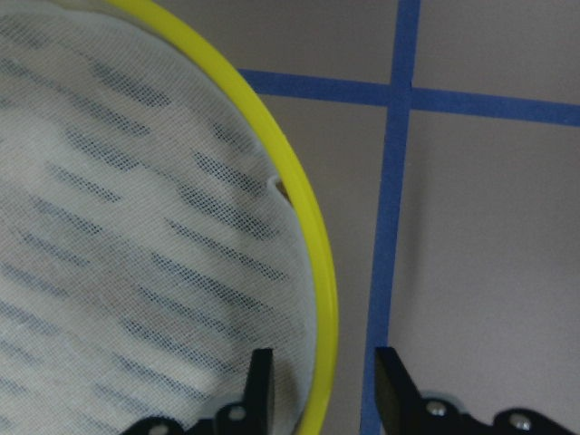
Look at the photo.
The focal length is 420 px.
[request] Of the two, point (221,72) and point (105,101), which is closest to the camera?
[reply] Point (221,72)
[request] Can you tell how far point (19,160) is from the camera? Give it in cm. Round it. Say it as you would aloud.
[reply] Sixteen centimetres
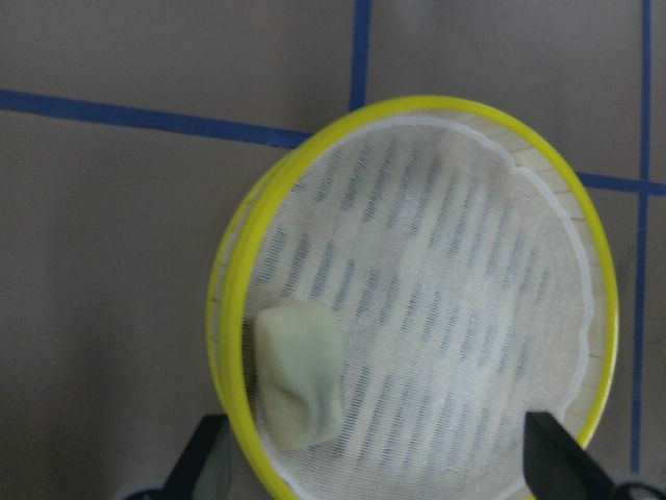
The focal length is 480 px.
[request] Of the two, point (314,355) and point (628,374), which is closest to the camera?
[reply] Point (314,355)
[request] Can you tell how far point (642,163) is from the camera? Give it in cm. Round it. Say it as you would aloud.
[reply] Thirty-seven centimetres
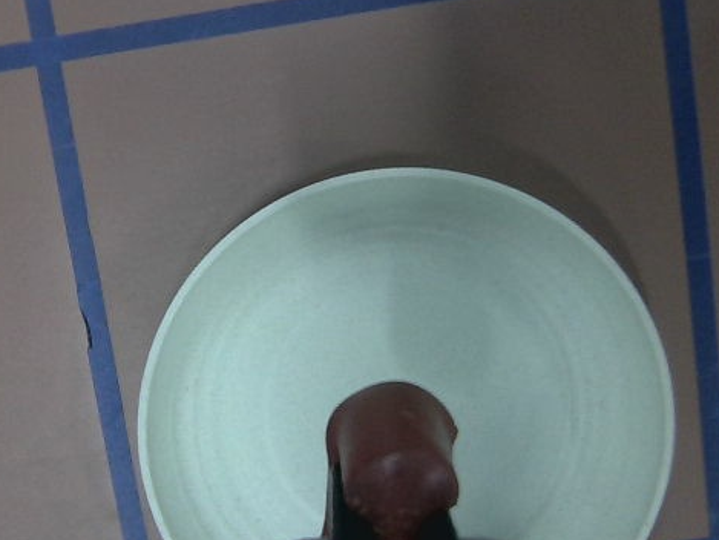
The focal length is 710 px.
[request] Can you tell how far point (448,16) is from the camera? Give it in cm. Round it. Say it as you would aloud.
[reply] Twenty-seven centimetres
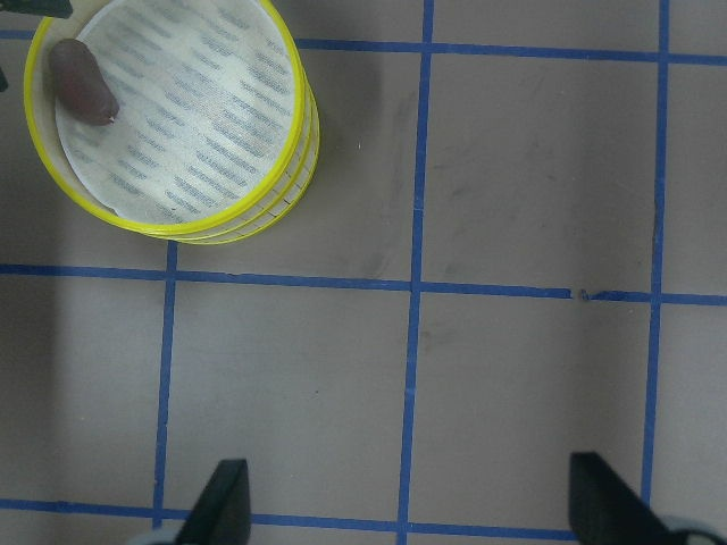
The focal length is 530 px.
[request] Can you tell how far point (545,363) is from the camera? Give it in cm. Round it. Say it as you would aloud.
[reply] Fifty-two centimetres
